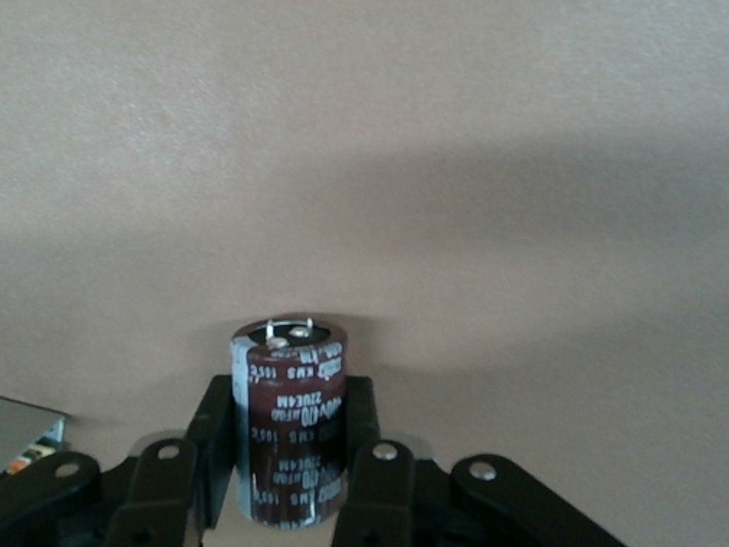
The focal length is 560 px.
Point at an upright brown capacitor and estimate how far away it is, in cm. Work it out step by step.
Location: (289, 420)
Endpoints: (287, 319), (295, 528)
Size in the image = √((295 − 287)² + (528 − 319)²) = 209 px
True size ≈ 5.1 cm
Distance = focal length × true size / size in the image = 560 × 5.1 / 209 = 13.7 cm
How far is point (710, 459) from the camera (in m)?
0.165
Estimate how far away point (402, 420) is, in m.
0.171
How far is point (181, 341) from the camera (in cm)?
17.2
